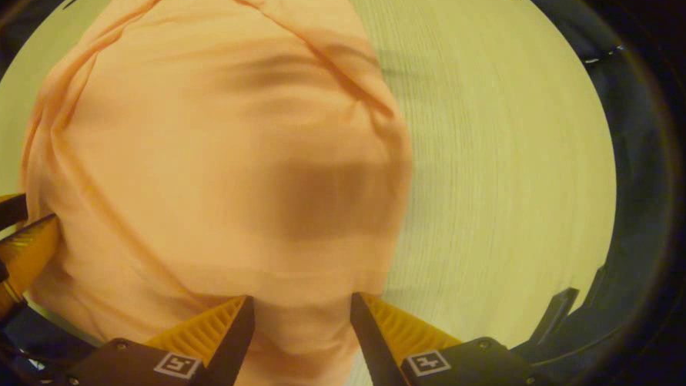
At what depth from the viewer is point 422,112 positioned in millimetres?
139

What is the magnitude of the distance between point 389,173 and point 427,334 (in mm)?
95

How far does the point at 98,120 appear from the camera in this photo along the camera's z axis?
0.094 meters

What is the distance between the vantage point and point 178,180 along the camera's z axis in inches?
4.34

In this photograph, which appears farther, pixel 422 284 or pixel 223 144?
pixel 422 284

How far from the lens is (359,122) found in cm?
13.0

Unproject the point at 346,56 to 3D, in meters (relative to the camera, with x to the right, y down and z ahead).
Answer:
(0.005, -0.090, 0.124)

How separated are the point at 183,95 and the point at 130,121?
0.131 feet

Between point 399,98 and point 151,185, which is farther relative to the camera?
point 399,98

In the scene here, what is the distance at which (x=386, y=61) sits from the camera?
13.7 cm

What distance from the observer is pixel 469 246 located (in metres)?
0.142

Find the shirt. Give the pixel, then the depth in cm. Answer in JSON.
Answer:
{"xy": [216, 146], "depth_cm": 11.5}

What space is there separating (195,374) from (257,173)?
10.7cm

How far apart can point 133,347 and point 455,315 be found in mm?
185

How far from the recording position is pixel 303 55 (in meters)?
0.122

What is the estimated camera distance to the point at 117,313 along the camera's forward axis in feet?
0.318

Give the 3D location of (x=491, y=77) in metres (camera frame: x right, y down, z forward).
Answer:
(0.126, -0.105, 0.154)
